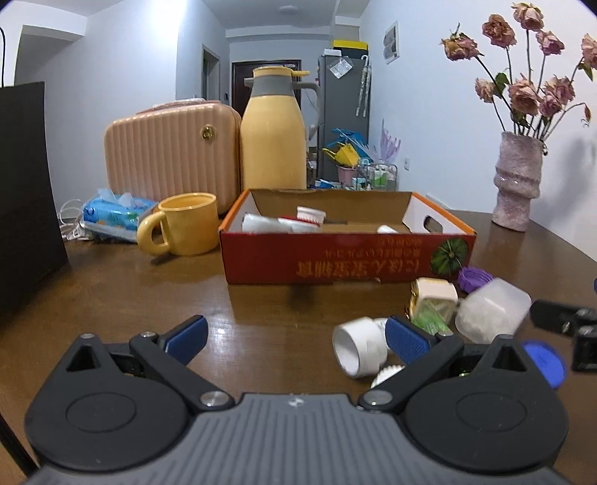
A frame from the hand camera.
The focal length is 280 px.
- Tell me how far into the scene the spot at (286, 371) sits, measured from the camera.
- I'd say 21.7 centimetres.
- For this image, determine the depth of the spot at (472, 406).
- The depth is 4.9 centimetres.
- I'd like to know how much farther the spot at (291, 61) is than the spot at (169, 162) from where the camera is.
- About 339.2 centimetres.
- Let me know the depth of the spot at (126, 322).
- Estimated at 25.8 centimetres.
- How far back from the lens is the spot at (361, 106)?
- Approximately 273.7 centimetres.
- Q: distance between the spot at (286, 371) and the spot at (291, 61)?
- Approximately 489.3 centimetres.
